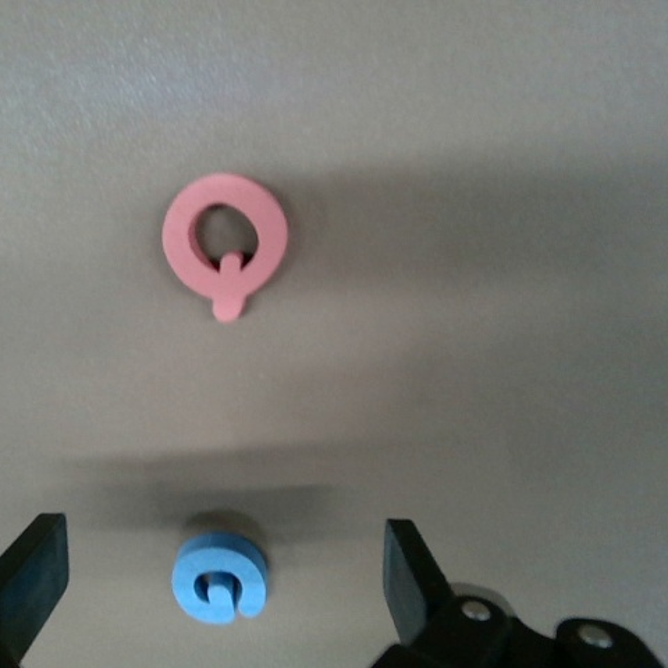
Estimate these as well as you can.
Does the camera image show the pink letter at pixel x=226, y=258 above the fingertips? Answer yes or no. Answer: Yes.
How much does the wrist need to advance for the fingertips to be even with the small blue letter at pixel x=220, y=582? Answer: About 0.015 m.
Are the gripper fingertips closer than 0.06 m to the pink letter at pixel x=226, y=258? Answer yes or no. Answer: No
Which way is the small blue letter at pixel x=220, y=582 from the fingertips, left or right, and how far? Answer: 0.003 m to the left, roughly.
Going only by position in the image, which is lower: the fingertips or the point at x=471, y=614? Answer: In the image, the point at x=471, y=614 appears lower than the fingertips.
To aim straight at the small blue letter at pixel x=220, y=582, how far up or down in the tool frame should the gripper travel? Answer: The small blue letter at pixel x=220, y=582 is 0.021 m down.
